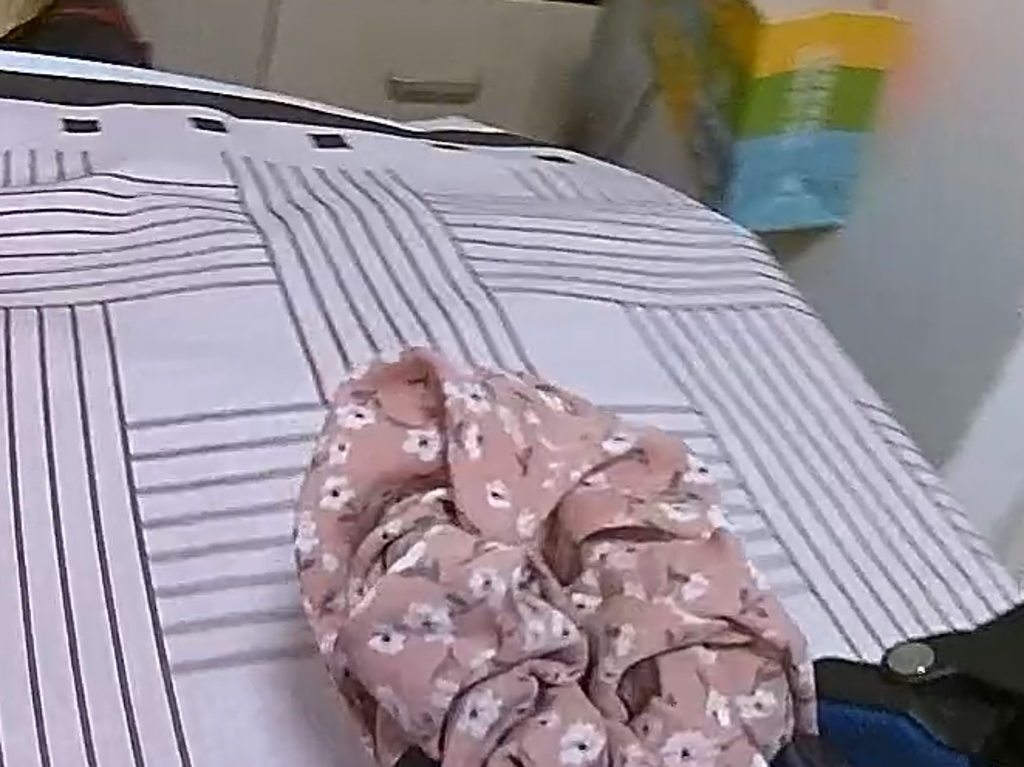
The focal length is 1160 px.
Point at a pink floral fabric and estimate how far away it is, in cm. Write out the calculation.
Pixel: (532, 596)
Opposite edges: (365, 726), (737, 542)
Size in the image = √((737 − 365)² + (726 − 542)²) = 415 px
Real size ≈ 5.7 cm
Depth = focal length × real size ÷ size in the image = 1160 × 5.7 ÷ 415 = 15.9 cm
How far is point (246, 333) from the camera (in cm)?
33.0
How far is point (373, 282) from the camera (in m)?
0.37
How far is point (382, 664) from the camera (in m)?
0.15
